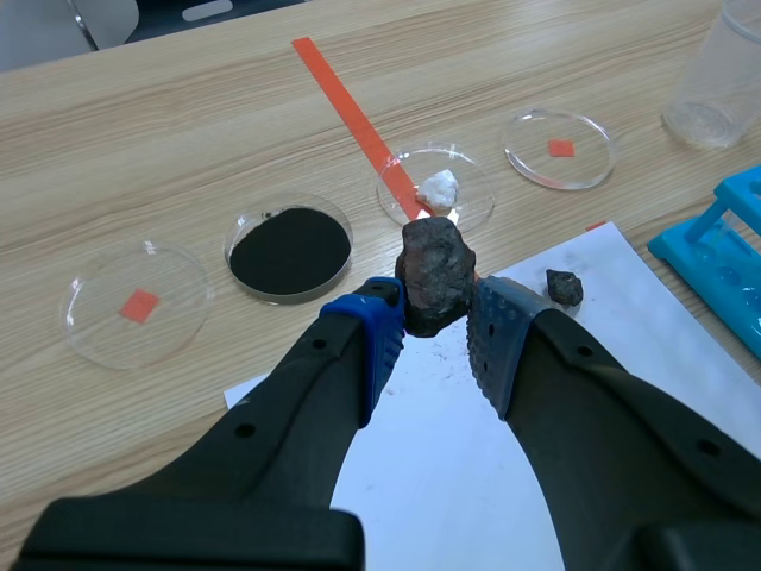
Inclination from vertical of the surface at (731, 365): 90 deg
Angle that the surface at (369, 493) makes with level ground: 1 deg
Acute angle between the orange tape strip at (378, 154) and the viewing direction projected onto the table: 28 deg
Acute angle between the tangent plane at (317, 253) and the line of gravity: 88 deg
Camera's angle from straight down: 32 deg
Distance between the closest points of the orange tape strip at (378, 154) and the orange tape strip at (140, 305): 7.0 in
